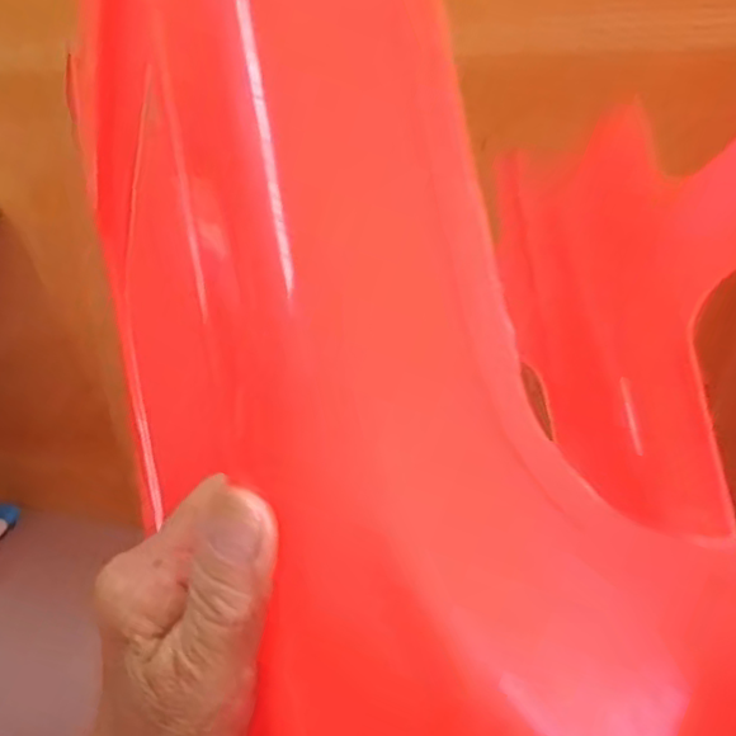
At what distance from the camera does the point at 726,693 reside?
185 millimetres

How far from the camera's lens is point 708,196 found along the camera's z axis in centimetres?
57.0

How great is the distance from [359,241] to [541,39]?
35.89 inches

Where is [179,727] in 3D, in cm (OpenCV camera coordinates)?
(-5.0, 9.7, 19.0)

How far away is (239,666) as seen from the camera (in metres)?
0.189

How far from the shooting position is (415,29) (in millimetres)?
222

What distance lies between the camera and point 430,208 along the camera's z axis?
0.205m

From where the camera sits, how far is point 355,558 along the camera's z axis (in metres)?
0.191

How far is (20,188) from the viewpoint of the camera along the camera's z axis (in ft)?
4.151

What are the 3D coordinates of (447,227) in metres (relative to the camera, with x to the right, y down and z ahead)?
(0.016, -0.031, 0.203)

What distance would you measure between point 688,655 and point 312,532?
0.295 feet

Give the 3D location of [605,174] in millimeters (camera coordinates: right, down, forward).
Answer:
(171, -138, 688)

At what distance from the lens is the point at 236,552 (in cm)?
18.0

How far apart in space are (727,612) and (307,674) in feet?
0.320

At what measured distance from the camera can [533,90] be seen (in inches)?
41.32
